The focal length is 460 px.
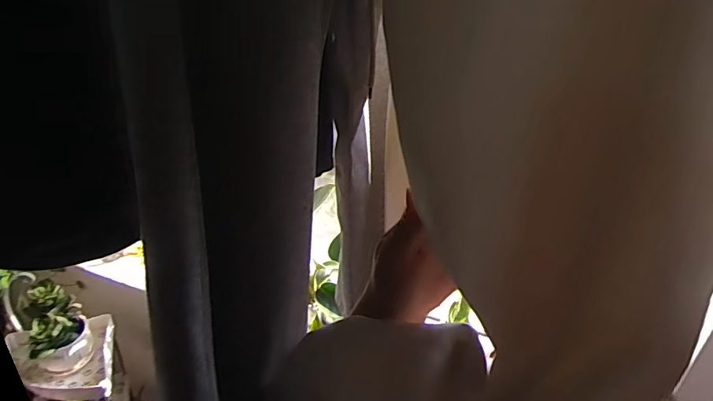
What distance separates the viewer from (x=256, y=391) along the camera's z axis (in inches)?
16.17

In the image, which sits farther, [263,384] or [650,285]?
[263,384]

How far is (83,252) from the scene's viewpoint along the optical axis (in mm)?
418

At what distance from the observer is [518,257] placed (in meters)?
0.21

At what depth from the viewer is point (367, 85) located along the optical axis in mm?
510

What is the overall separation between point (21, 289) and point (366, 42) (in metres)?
1.08

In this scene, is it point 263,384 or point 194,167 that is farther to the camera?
point 263,384

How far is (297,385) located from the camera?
39.3 cm

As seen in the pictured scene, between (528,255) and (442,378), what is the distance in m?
0.14

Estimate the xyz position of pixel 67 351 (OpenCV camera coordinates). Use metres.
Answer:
(-0.668, 0.350, 1.051)

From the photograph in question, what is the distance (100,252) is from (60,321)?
2.539 feet

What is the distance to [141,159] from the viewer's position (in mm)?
246

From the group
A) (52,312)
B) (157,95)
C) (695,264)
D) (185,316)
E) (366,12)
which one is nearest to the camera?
(695,264)

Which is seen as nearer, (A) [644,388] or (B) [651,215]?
(B) [651,215]

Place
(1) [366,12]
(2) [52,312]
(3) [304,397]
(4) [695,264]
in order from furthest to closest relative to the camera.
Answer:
1. (2) [52,312]
2. (1) [366,12]
3. (3) [304,397]
4. (4) [695,264]

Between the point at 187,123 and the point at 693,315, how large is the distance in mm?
258

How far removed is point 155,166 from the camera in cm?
24.8

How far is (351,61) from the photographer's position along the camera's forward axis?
471mm

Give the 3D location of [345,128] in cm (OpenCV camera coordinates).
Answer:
(-1.3, -8.2, 51.8)

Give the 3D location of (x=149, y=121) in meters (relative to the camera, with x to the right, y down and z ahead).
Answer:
(-0.111, -0.042, 0.244)

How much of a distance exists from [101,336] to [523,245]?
4.164ft

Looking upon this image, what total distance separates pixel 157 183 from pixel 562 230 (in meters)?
0.21

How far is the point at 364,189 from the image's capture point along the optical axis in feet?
2.06
